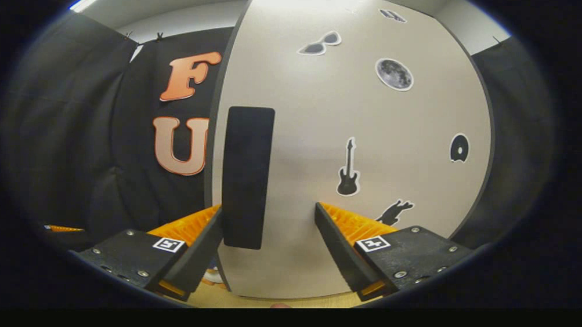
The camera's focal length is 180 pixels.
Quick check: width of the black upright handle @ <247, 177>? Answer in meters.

Looks like 0.03 meters.

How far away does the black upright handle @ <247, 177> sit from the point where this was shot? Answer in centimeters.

Estimated at 12 centimeters.

